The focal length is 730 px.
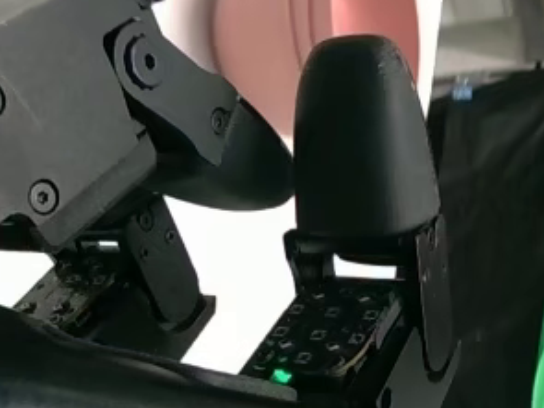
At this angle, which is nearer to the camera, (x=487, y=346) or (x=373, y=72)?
(x=373, y=72)

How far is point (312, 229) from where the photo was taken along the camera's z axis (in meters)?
0.13

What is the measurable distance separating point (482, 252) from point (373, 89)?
92.4 cm

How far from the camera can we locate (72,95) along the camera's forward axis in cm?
9.8

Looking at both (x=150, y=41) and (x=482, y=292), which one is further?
(x=482, y=292)

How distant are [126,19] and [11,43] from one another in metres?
0.02

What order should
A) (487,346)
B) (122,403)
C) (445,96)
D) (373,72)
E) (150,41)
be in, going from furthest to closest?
(445,96)
(487,346)
(373,72)
(150,41)
(122,403)

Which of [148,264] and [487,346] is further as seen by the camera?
[487,346]

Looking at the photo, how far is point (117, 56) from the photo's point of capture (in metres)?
0.10

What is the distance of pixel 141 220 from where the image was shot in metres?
0.13

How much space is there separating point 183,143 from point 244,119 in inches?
0.63

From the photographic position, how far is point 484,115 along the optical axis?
1141 millimetres

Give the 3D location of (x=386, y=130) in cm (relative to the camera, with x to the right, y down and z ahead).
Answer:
(2.1, -1.3, 13.0)

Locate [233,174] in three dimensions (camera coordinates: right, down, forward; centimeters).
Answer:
(-0.6, -0.5, 12.8)

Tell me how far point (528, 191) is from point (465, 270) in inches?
6.30

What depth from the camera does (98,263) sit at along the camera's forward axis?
0.13 metres

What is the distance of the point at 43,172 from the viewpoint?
0.309ft

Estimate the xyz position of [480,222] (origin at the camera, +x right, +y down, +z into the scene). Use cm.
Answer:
(30.5, 2.7, 104.0)

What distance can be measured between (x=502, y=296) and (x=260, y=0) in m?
0.71

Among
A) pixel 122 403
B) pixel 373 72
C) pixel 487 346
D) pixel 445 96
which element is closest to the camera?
pixel 122 403

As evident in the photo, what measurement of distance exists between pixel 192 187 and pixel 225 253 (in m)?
0.26

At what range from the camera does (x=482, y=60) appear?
2163mm

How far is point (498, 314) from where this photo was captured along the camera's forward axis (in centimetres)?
93.9
